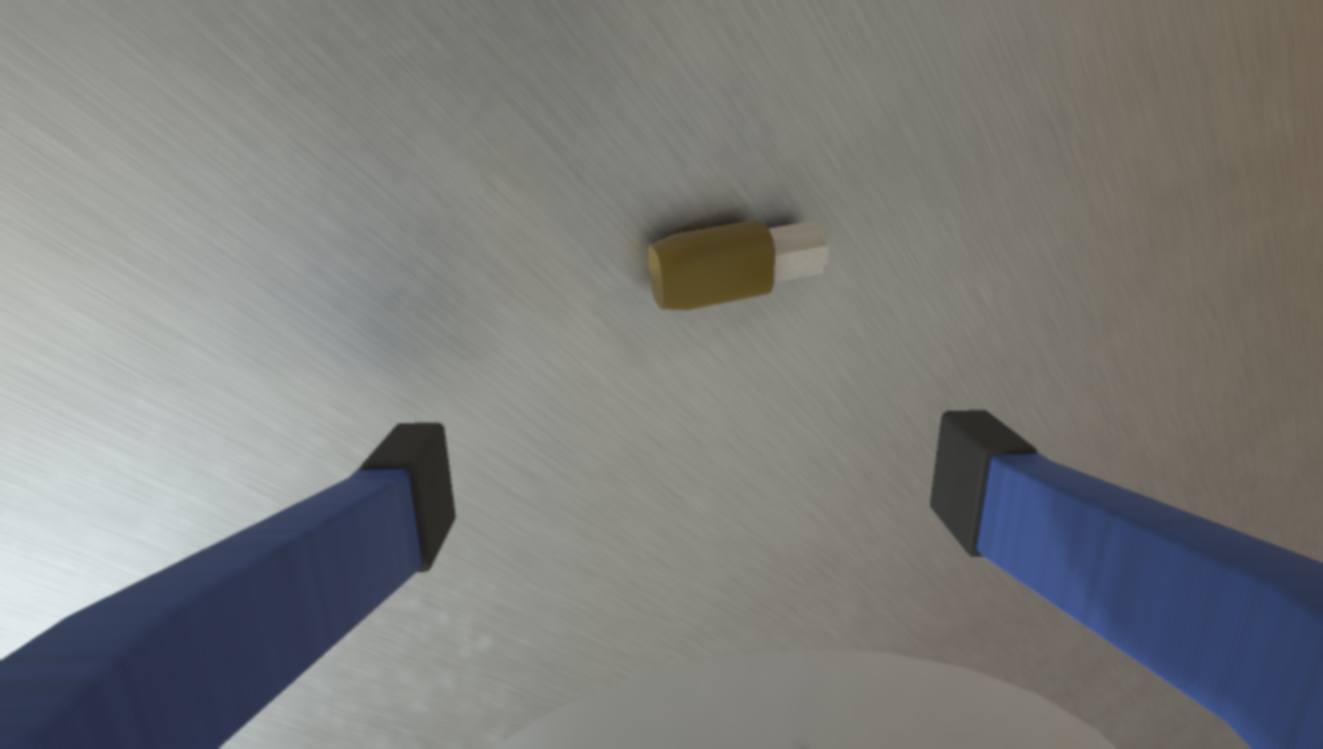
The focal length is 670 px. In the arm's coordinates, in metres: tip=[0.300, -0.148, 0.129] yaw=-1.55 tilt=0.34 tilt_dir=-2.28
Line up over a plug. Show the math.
Plug: pixel (732, 262)
Where the gripper would land: (641, 366)
Gap right in the picture ≈ 0.019 m
Gap up in the picture ≈ 0.033 m
Picture right, in the arm's axes = (cos(yaw), sin(yaw)) = (cos(-1.55), sin(-1.55)) = (0.021, -1.000)
Picture up, in the arm's axes = (-sin(yaw), cos(yaw)) = (1.000, 0.021)
Move = gap right · picture right + gap up · picture up = 0.019 · (0.021, -1.000) + 0.033 · (1.000, 0.021) = (0.033, -0.018) m
Target = tip + move = (0.300, -0.148) + (0.033, -0.018) = (0.333, -0.166) m
Distance to move = √(0.033² + (-0.018)²) = 0.038 m
Lined up to begin with (within 0.02 m)? 0.038 ≥ 0.02, so no
